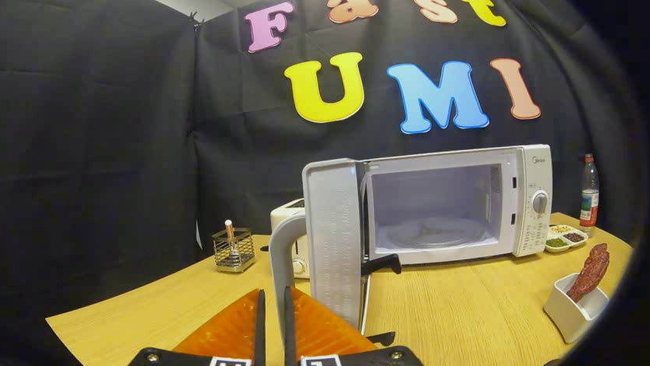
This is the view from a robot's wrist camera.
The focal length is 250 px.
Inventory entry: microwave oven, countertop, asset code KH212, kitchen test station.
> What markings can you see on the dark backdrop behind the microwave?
The backdrop has large, colourful letters on it, including a row reading 'UMI'.
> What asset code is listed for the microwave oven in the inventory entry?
KH212
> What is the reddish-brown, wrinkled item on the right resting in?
A small white container
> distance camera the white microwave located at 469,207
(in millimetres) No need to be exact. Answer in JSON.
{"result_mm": 595}
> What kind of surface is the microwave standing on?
It is standing on a light, yellowish wooden tabletop.
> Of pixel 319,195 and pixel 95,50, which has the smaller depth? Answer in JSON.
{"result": "pixel 319,195"}
